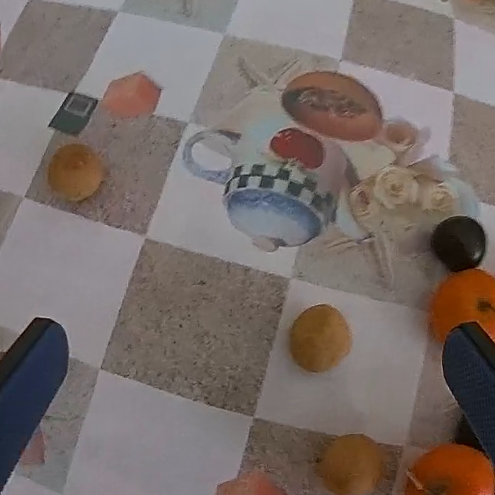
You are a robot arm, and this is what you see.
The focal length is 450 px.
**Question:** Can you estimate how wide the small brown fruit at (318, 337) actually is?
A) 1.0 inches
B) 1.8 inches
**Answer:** A)

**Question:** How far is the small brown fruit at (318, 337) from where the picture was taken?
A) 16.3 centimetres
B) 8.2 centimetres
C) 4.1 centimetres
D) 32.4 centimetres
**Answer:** A)

